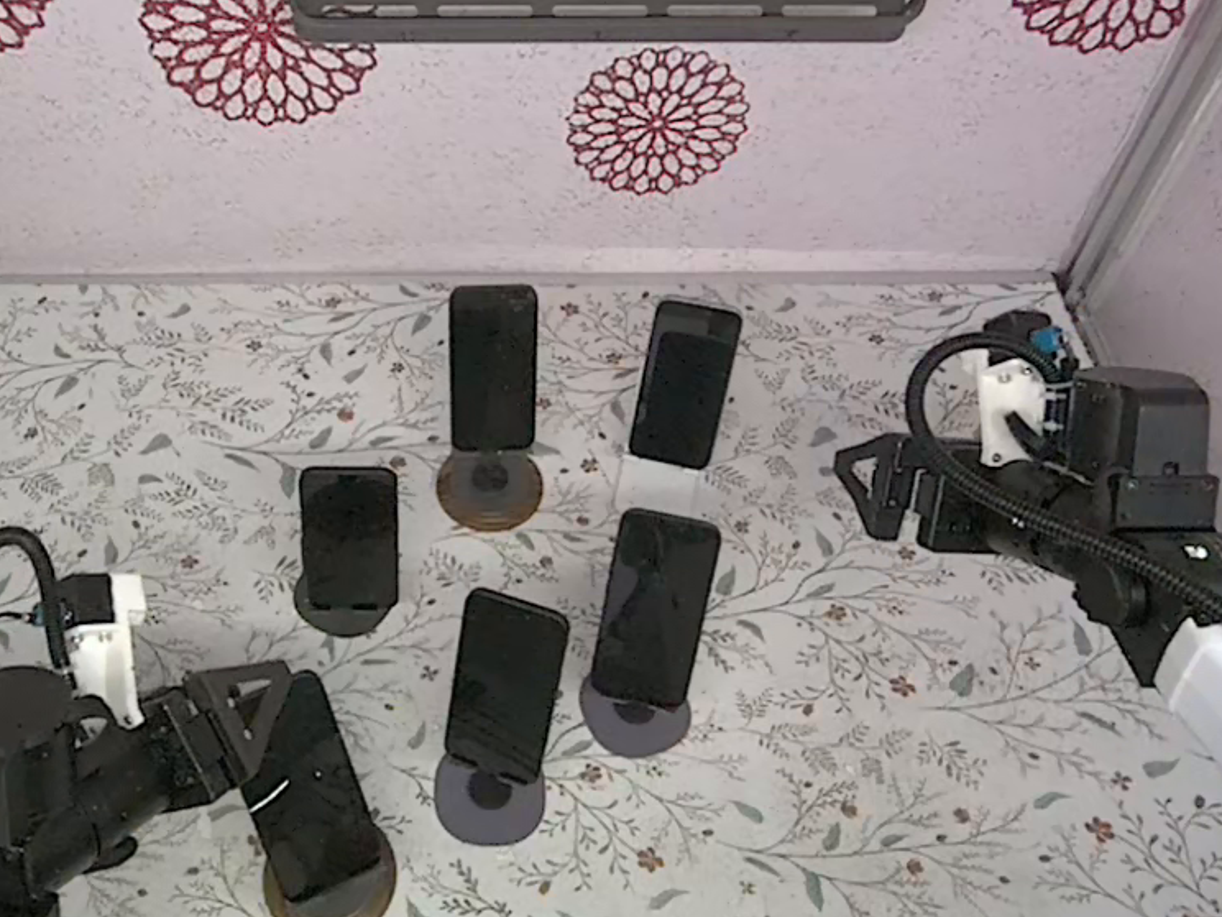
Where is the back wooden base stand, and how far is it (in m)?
(483, 490), 1.074 m
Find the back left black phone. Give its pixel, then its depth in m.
(493, 344), 0.976 m
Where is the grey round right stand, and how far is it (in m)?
(626, 725), 0.937 m
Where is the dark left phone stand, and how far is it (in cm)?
(330, 603), 96.1 cm
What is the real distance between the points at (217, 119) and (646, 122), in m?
0.402
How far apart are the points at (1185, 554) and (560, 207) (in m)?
0.747
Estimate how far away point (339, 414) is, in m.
1.136
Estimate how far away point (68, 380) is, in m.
1.161
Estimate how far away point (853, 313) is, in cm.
121.8
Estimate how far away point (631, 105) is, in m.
1.140
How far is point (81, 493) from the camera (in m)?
1.079
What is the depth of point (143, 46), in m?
1.073
